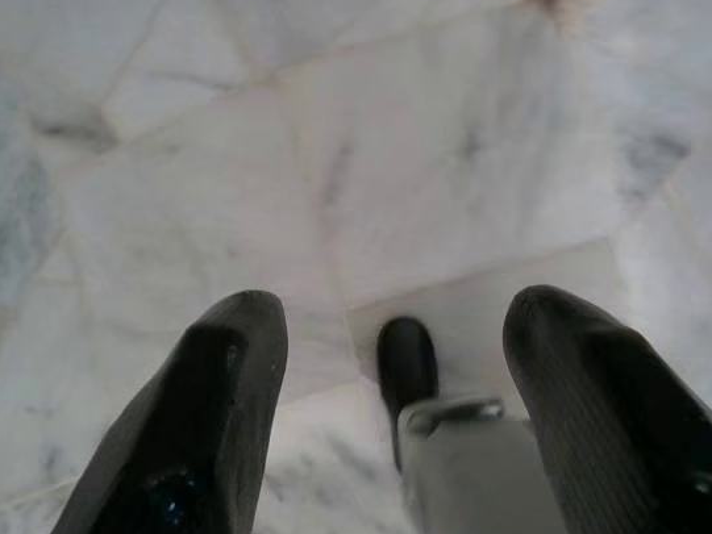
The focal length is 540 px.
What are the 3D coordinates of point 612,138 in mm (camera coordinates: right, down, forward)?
(326, -163, 675)

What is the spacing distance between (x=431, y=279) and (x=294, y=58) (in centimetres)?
34.3

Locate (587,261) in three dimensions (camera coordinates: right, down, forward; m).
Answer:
(0.291, -0.007, 0.666)

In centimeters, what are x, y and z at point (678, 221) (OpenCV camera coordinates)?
(40.3, -5.7, 66.2)

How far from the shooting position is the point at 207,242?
70.5 cm

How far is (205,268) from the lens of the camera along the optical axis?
703 millimetres

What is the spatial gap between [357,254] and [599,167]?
0.326 meters

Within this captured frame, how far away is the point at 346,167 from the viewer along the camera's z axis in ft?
2.284

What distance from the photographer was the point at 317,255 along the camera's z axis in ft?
2.274

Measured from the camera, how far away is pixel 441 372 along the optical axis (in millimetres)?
676

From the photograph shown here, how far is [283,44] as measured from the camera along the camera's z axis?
0.712m

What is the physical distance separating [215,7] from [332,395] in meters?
0.544

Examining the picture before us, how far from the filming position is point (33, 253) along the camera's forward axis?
72.0 centimetres

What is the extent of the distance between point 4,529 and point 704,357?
93.6 centimetres

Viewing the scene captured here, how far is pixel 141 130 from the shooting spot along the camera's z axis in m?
0.724

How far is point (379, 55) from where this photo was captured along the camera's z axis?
0.701 m

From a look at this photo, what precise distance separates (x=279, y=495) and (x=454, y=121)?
53.0cm

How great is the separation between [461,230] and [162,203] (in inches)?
15.54
